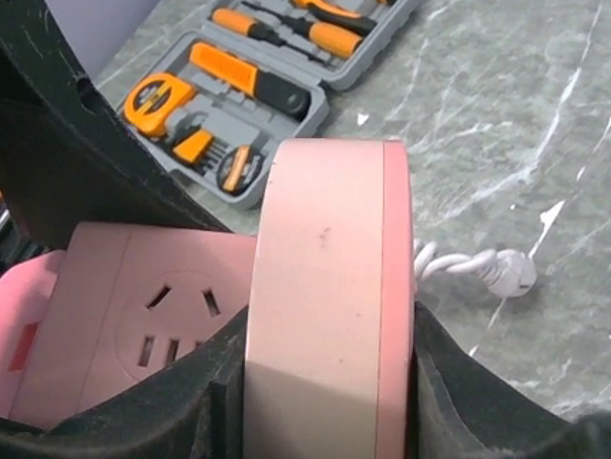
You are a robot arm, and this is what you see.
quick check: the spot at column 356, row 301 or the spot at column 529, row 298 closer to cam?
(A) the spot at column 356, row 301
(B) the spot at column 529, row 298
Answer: (A)
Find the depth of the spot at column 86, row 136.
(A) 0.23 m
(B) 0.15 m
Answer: (B)
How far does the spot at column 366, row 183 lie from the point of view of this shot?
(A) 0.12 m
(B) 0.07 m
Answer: (A)
